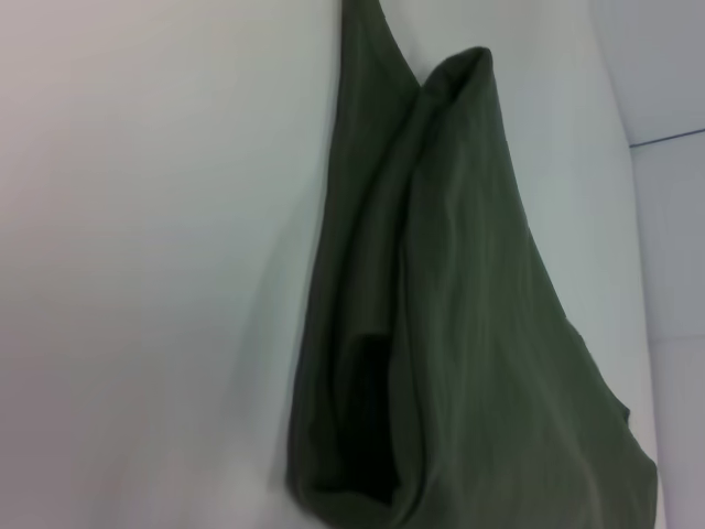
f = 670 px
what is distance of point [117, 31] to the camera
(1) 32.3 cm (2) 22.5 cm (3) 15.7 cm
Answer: 3
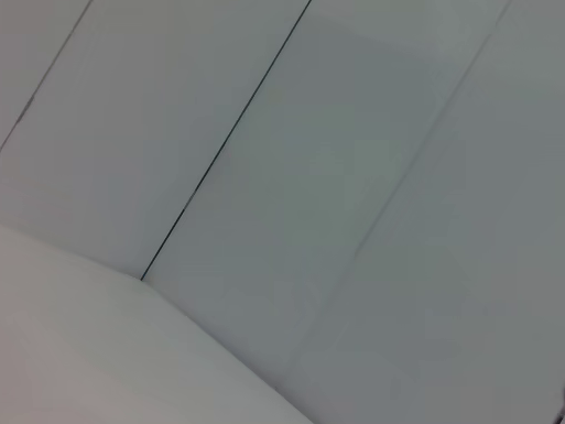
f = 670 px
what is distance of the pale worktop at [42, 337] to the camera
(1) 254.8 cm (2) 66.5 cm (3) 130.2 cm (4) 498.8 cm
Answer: 2
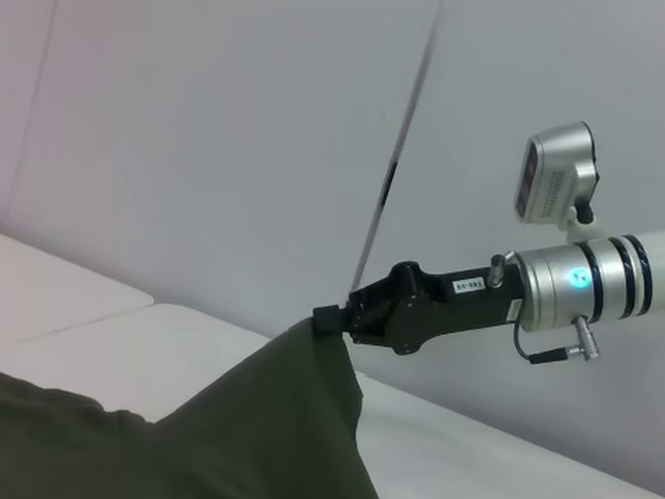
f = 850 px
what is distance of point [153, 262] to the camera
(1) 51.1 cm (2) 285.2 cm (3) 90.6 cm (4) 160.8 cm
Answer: 3
